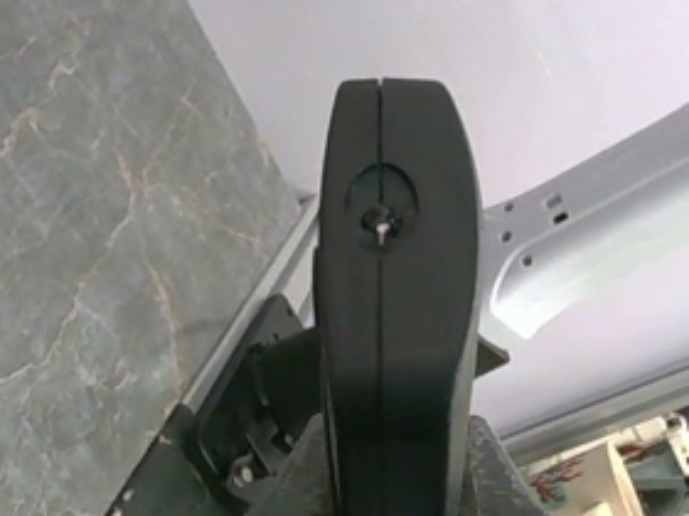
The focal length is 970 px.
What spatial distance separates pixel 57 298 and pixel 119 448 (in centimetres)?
7.3

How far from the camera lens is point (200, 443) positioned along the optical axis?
0.484 meters

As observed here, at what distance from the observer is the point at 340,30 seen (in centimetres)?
78.9

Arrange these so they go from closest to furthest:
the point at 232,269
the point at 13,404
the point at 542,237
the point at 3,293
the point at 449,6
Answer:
the point at 13,404 < the point at 3,293 < the point at 542,237 < the point at 232,269 < the point at 449,6

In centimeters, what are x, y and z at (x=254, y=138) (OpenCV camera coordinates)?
(-6.9, -9.3, 77.1)

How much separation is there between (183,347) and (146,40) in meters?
0.236

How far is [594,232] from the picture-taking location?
0.460 metres

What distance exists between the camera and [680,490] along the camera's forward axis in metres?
1.424

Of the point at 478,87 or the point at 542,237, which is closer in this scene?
the point at 542,237

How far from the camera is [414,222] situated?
0.264 ft

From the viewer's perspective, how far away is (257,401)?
544 millimetres

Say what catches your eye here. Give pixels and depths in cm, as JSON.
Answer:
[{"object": "smooth black remote control", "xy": [399, 283], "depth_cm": 7.9}]

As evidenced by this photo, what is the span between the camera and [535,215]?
0.481 meters

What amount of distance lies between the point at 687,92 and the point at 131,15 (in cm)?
43.7

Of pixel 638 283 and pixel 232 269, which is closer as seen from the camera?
pixel 232 269

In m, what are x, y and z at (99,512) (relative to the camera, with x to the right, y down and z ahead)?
(-0.101, 0.106, 0.403)

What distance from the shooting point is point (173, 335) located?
52.2 centimetres

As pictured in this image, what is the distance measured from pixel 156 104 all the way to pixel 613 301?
436 millimetres
